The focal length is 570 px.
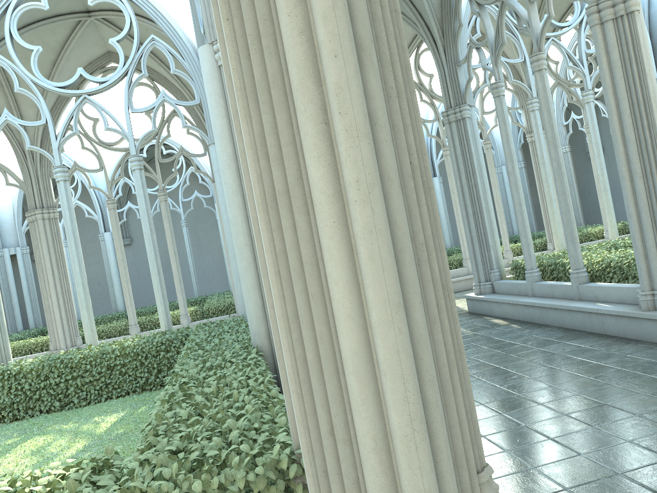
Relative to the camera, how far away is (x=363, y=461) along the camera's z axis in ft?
6.55

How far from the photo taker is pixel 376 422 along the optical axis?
77.3 inches

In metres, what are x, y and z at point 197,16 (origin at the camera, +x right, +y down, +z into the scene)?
(-2.27, -4.00, 9.88)

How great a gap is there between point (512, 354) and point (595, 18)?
13.9 feet

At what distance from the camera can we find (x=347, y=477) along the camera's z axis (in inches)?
80.3

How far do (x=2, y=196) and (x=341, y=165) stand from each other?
2407 cm

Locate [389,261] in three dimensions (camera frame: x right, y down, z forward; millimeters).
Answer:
(206, 51, 1910)

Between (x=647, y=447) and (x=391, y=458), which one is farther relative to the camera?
(x=647, y=447)

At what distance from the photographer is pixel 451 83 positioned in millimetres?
11228

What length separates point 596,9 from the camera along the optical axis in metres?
6.75

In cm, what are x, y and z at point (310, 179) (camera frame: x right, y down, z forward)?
(-6, -24, 200)

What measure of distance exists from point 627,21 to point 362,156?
6.22 m

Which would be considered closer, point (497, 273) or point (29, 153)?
point (497, 273)

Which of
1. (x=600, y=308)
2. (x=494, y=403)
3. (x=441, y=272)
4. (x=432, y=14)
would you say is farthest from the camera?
(x=432, y=14)

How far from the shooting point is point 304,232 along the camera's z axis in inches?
80.7

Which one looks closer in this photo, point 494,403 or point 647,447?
point 647,447

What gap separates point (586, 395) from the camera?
17.3 feet

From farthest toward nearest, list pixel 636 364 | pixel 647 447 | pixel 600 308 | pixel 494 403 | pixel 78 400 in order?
pixel 78 400
pixel 600 308
pixel 636 364
pixel 494 403
pixel 647 447

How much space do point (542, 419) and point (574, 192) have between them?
61.8ft

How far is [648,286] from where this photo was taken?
266 inches

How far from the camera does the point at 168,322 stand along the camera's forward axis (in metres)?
10.2

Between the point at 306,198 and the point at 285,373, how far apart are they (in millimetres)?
878

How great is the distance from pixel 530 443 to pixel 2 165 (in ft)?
46.2
